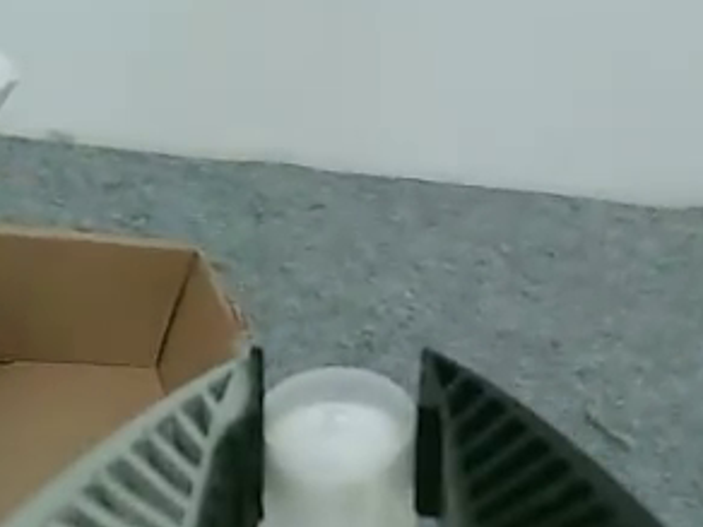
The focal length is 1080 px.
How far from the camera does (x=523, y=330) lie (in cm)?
57.2

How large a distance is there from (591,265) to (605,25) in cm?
15.2

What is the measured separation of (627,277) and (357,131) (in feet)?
0.612

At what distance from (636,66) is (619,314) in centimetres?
18.3

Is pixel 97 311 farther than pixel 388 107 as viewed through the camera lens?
No

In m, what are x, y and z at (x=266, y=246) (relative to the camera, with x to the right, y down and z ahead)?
(-0.044, -0.009, 0.568)

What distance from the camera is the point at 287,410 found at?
0.448 ft

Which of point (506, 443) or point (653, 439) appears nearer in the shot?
point (506, 443)

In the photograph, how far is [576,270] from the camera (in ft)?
2.109

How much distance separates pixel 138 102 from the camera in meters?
0.597

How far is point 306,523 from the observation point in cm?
13.3

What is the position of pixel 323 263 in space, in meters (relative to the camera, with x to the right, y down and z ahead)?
(-0.014, 0.000, 0.572)

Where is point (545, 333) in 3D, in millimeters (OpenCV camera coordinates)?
(103, 37, 576)

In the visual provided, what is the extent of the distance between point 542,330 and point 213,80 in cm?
22.7

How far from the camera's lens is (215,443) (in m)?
0.112

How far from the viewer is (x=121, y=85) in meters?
0.587

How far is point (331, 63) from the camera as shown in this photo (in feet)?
2.046

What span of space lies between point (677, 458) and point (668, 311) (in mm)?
135

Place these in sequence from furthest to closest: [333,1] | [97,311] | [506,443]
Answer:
[333,1] → [97,311] → [506,443]

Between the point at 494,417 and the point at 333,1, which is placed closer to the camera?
the point at 494,417

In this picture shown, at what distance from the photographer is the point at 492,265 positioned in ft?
2.034

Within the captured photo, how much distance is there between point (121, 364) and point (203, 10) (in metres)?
0.211

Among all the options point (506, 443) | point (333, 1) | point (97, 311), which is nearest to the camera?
point (506, 443)
